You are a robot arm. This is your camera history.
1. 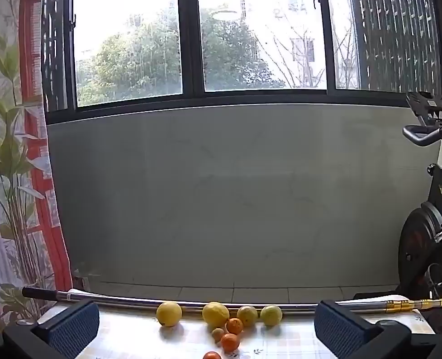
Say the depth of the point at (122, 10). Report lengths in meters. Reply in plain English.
Looks like 1.77 m.
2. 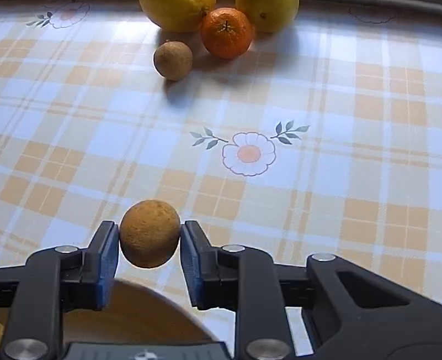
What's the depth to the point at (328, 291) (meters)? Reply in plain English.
Maybe 0.08 m.
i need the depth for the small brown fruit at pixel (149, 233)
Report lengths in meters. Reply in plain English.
Depth: 0.13 m.
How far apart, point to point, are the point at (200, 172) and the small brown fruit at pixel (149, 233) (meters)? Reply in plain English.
Around 0.11 m.
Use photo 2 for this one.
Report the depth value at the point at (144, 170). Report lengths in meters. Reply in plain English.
Looks like 0.24 m.
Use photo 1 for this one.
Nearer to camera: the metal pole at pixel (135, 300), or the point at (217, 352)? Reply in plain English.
The point at (217, 352) is nearer the lens.
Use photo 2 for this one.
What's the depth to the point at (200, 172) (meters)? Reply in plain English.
0.24 m from the camera.
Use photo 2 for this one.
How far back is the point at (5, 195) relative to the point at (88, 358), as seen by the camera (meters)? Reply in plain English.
0.19 m.
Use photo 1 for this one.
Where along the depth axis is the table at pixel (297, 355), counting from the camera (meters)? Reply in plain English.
It's roughly 0.57 m from the lens.
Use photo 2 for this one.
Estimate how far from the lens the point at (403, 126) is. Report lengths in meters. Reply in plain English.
That's 0.23 m.
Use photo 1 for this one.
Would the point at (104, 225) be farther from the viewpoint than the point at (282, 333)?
Yes.
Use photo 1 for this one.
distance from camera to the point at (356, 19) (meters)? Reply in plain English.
1.63 m.
